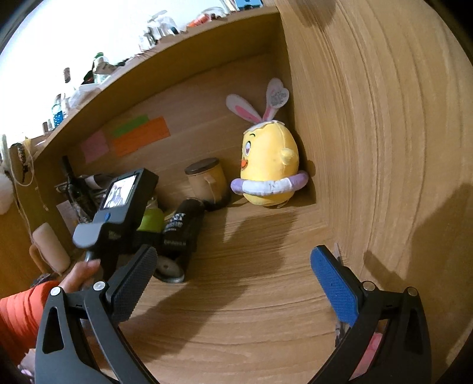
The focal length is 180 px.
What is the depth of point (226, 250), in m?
0.308
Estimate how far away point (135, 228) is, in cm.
16.8
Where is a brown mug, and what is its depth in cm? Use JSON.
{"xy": [206, 176], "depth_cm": 41.1}
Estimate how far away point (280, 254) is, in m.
0.259
